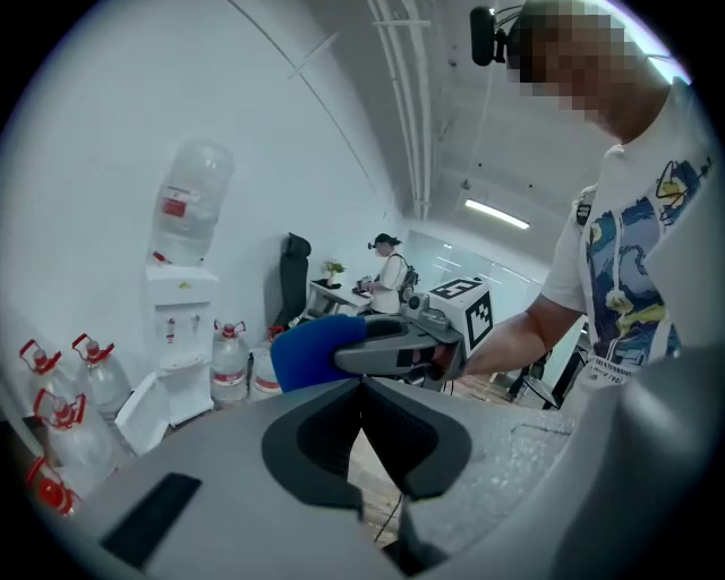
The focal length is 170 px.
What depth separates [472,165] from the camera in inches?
92.22

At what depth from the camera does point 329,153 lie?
123.9 cm

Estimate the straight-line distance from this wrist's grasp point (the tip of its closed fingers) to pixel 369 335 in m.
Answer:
0.11

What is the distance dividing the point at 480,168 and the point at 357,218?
8.210ft

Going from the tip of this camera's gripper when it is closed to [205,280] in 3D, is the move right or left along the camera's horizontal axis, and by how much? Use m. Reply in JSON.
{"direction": "left", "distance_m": 0.656}

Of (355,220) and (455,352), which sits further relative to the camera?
(355,220)

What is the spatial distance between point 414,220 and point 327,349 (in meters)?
4.40

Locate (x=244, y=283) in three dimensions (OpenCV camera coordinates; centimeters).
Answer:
(-81.9, -4.2, 105.2)

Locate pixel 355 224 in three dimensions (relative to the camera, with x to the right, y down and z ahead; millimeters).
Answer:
(-90, -852, 2152)

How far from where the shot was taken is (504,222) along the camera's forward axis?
3061 millimetres

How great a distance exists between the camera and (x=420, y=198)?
3.02 m

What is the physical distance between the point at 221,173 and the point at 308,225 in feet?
3.14

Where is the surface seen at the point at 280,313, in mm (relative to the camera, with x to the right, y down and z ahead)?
(-658, 189, 1296)

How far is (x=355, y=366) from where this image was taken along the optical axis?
15.2cm

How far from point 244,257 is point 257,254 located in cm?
10.6

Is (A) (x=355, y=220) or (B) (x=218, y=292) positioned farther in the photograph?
(A) (x=355, y=220)

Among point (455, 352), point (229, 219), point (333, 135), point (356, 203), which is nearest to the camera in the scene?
point (455, 352)

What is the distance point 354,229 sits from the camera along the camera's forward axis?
2164mm

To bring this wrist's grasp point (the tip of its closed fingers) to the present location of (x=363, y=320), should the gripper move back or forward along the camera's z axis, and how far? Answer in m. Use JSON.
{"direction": "forward", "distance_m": 0.060}

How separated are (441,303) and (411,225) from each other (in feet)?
14.08

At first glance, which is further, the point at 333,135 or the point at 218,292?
the point at 333,135

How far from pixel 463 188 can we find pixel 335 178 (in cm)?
213.7

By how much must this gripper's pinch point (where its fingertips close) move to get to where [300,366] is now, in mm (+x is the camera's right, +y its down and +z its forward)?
(-63, 16, 33)

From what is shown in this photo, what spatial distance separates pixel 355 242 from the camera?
233.3cm

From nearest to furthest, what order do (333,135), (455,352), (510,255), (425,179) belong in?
(455,352) < (333,135) < (425,179) < (510,255)

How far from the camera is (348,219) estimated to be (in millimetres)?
1963

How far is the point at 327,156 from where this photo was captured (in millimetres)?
1250
